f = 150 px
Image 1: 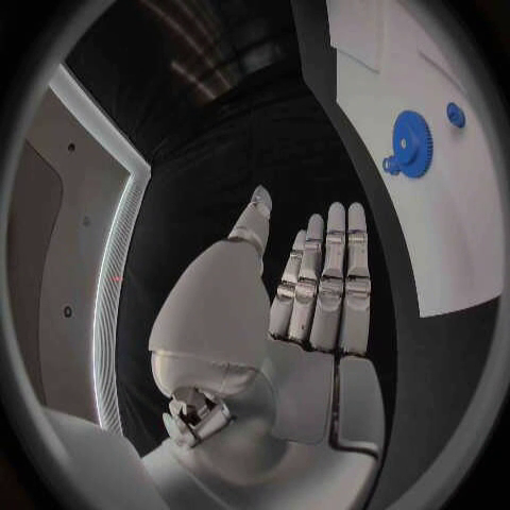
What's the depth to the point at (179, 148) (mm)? 1251
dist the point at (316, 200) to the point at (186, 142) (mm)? 1364
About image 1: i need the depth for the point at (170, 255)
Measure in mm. 869
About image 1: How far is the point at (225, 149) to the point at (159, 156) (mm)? 947
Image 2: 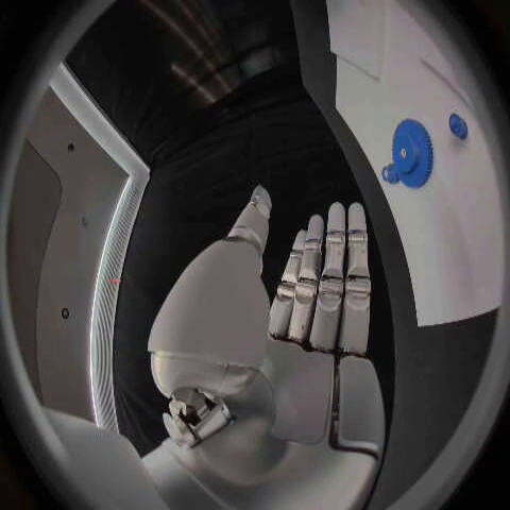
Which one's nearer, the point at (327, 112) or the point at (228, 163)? point at (327, 112)
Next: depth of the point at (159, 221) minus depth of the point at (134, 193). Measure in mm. -171
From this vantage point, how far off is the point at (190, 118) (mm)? 1017
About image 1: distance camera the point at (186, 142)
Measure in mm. 1214
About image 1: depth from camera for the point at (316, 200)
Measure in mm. 655
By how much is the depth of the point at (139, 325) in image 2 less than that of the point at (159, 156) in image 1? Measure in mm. 481
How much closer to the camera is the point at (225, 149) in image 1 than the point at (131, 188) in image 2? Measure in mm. 181
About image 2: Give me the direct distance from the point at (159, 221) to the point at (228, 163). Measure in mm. 661
